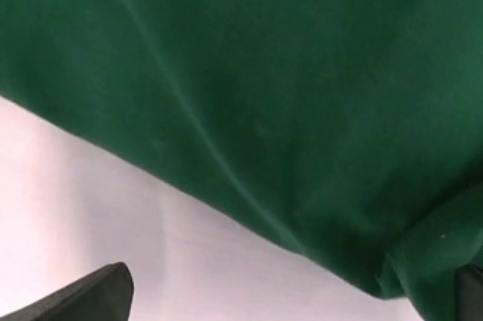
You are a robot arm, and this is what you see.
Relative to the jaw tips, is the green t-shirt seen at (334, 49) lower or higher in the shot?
higher

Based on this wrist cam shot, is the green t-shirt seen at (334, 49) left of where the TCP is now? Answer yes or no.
no

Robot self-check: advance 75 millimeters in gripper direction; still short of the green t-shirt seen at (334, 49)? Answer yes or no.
no

